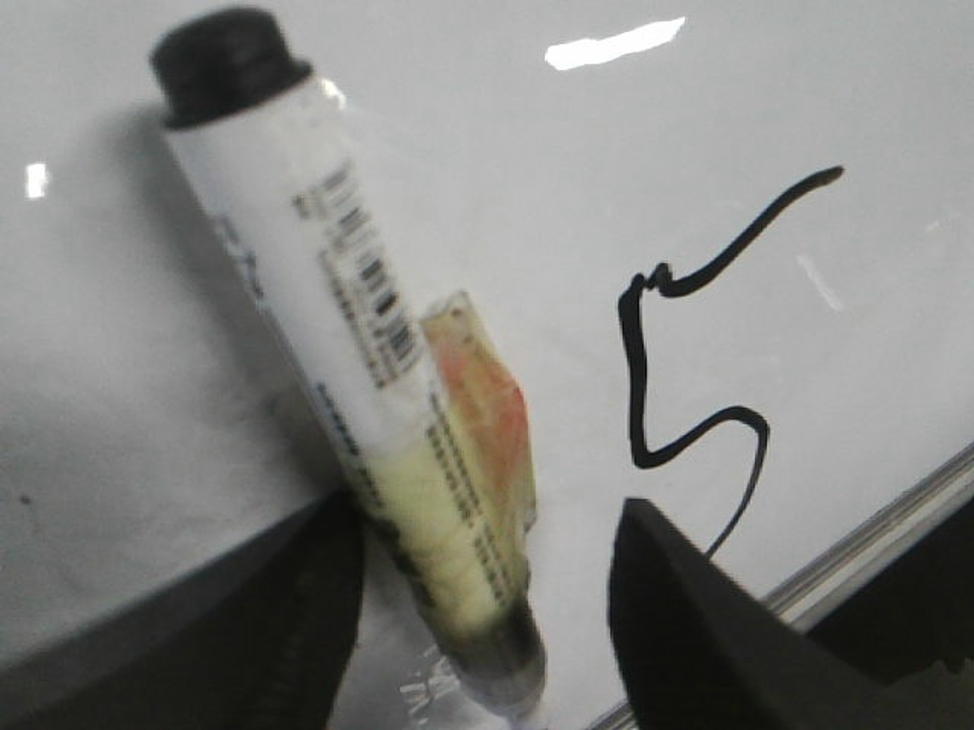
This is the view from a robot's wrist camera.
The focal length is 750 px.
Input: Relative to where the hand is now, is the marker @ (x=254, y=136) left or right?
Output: Left
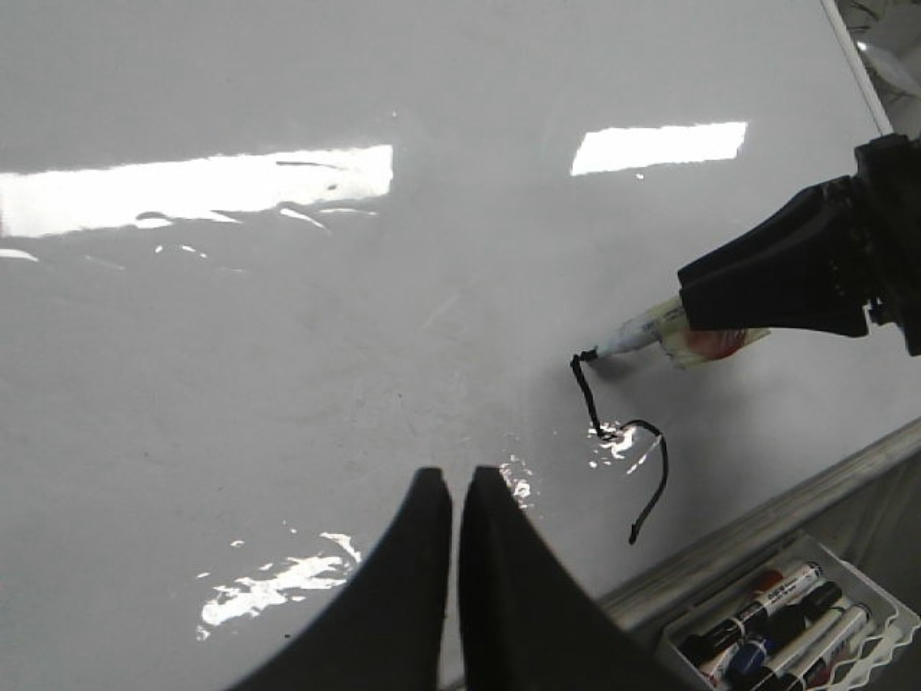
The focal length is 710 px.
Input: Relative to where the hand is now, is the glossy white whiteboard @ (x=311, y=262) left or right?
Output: Left
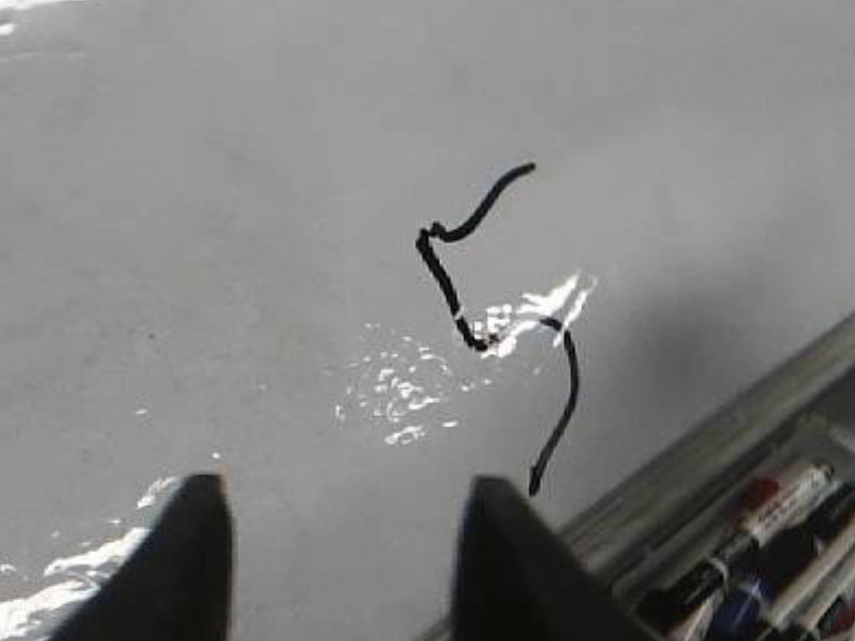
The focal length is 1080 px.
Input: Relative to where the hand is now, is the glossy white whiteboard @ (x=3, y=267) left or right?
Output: Left
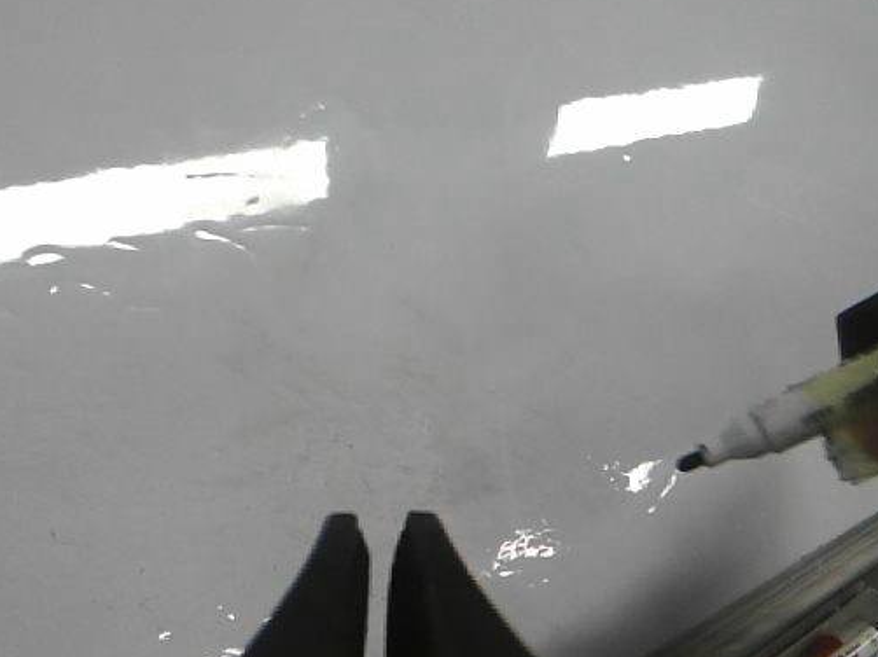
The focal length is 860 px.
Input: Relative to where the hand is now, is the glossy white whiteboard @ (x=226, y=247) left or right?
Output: Left
